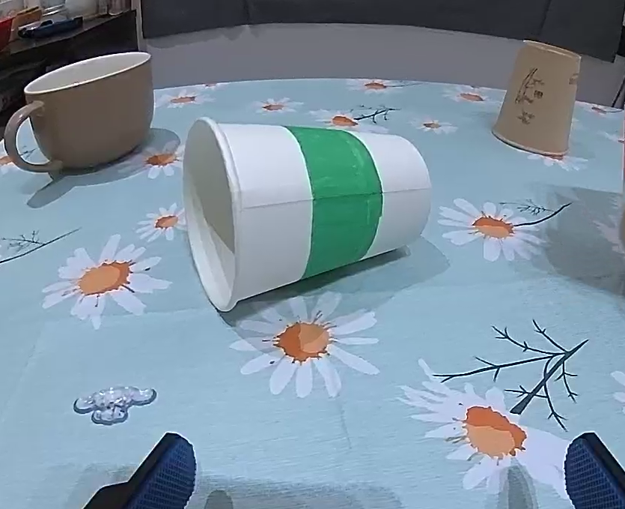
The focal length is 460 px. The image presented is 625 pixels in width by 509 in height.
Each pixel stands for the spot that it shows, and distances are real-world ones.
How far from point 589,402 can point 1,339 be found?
246 mm

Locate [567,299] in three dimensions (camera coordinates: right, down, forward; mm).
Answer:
(118, 19, 191)

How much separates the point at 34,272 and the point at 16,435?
0.101 meters

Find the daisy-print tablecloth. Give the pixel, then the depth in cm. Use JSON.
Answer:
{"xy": [379, 360], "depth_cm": 16.3}

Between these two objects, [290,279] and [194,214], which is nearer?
[290,279]

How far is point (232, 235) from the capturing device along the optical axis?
5.79 inches

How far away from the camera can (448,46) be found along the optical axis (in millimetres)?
963

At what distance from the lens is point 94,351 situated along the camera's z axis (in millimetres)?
167

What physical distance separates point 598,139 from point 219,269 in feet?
1.340

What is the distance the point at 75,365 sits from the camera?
0.527 feet

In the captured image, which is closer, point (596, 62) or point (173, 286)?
point (173, 286)

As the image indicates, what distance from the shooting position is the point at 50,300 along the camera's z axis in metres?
0.191

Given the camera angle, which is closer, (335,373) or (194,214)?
(335,373)

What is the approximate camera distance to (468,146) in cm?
33.9

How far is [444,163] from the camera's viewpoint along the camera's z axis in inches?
12.18

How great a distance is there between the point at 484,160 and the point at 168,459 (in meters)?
0.296

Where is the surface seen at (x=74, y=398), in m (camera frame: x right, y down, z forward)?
(-0.089, 0.049, 0.147)

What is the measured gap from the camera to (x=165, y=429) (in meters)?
0.139
